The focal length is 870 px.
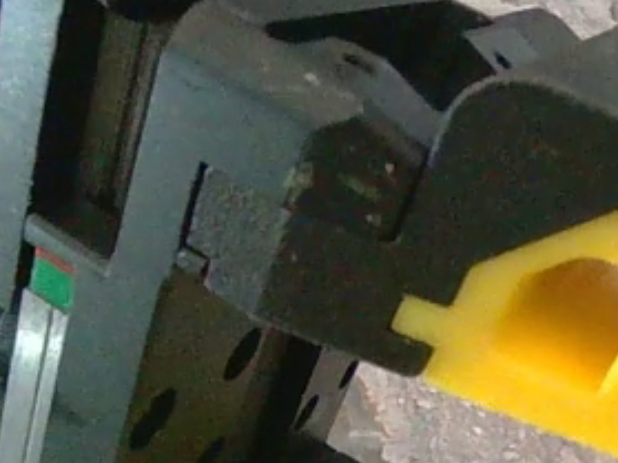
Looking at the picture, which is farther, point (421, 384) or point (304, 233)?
point (421, 384)

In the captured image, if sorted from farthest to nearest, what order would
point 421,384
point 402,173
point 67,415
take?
point 421,384, point 67,415, point 402,173

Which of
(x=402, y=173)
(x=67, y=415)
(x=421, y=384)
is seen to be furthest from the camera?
(x=421, y=384)

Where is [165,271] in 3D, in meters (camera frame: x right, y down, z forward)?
(-0.011, 0.003, 0.070)

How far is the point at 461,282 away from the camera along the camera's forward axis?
2.40 inches

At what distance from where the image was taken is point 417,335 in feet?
0.209

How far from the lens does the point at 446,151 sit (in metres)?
0.057

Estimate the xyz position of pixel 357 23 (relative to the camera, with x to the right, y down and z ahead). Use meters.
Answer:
(0.004, -0.018, 0.077)

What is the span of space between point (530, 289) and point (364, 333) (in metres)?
0.013

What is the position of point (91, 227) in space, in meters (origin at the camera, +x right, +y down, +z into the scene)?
(-0.018, 0.000, 0.077)

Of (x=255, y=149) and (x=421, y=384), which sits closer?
(x=255, y=149)

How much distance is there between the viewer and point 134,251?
2.79 inches

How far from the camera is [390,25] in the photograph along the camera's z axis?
0.084m

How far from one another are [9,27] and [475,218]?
40mm

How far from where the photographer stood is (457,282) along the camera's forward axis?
0.201 feet

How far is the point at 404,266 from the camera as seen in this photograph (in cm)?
6.1

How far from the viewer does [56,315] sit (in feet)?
0.263

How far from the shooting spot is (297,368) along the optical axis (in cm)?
11.9

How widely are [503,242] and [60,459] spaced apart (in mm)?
49

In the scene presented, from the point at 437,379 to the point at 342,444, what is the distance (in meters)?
0.260

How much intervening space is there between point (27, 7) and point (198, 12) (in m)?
0.015

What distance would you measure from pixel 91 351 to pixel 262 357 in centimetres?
2.9
